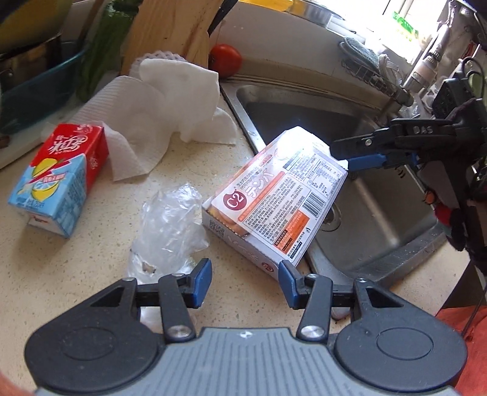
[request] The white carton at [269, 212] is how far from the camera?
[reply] 18.7 centimetres
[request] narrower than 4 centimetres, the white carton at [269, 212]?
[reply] no
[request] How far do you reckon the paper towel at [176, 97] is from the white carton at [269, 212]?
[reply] 15.3 centimetres
